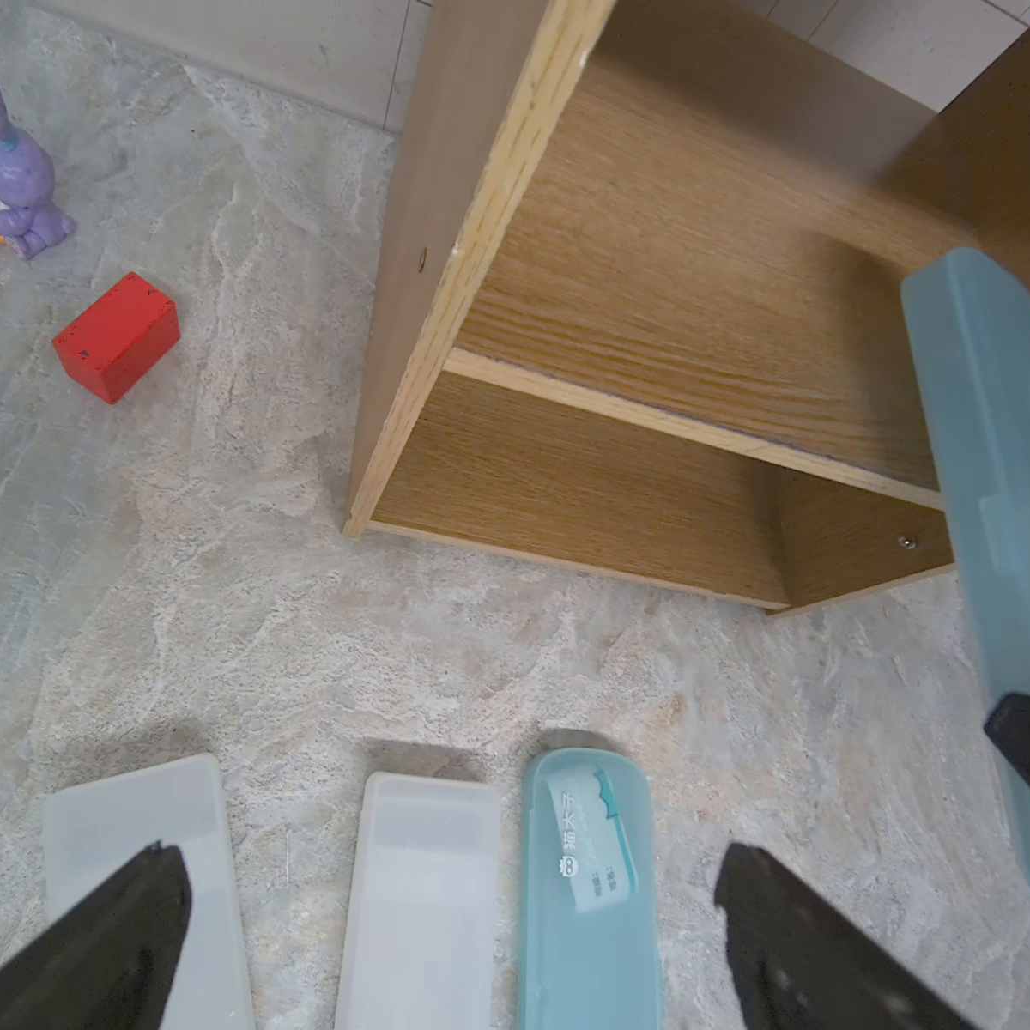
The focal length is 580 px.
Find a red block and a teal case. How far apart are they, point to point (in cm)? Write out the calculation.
Red block: at (127, 330), depth ≈ 29.7 cm
Teal case: at (590, 967), depth ≈ 28.9 cm
Offset across the image ≈ 38.4 cm
Depth offset = 29.7 − 28.9 = 0.8 cm
Straight-line distance = √(offset across the image² + depth offset²) = √(38.4² + 0.8²) = 38.4 cm
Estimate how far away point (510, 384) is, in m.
0.19
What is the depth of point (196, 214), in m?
0.36
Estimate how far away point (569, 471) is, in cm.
36.6
